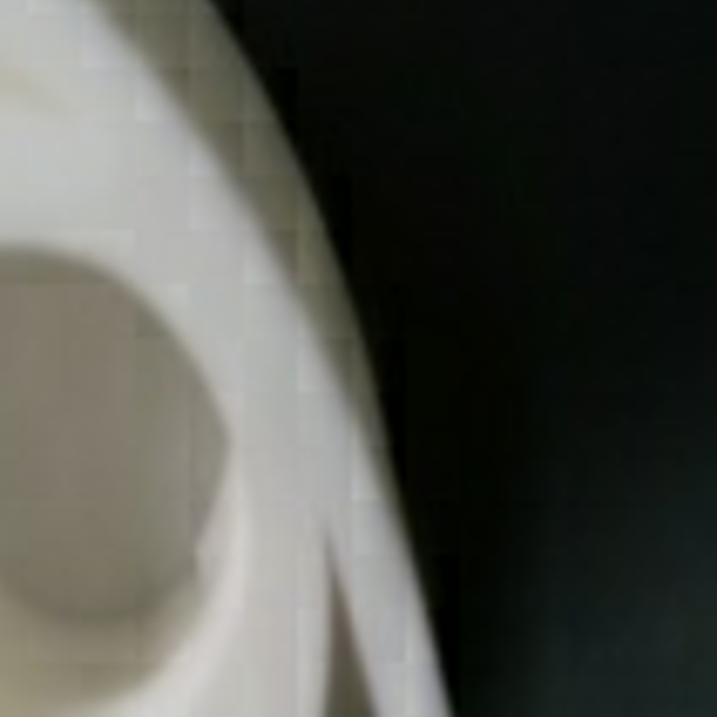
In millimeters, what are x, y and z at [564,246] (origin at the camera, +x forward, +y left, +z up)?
(90, -17, 5)

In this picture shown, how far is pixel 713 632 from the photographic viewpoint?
0.097 m

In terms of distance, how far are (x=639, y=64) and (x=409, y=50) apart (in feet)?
0.063

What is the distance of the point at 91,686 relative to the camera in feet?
0.257

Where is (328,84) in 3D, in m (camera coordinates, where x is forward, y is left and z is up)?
(0.086, 0.002, 0.012)

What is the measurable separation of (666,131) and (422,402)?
24mm

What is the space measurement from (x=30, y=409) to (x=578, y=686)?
0.050 meters

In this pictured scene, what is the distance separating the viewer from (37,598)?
0.078m

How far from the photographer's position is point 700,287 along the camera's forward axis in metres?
0.092

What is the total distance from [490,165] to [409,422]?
0.014 metres

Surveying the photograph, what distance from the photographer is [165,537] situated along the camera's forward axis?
77 millimetres

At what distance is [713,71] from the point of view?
0.291 feet

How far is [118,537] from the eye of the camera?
0.077 m

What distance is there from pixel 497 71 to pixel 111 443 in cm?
3.5

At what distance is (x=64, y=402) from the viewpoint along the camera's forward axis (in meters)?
0.076

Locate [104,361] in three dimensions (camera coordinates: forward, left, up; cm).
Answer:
(7.5, 1.8, 0.0)

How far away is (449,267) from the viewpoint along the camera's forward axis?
89 millimetres

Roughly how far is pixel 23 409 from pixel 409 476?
3.2 cm
